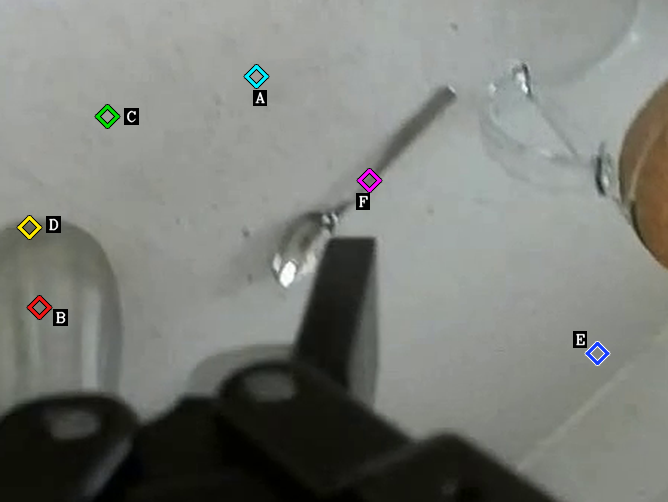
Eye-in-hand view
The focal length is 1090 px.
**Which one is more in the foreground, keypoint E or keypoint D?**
keypoint D

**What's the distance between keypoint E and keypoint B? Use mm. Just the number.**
429

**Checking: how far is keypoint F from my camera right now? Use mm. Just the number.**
693

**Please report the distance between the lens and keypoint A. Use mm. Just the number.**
630

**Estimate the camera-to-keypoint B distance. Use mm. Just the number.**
617

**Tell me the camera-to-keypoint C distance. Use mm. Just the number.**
624

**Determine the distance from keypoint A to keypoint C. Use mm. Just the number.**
85

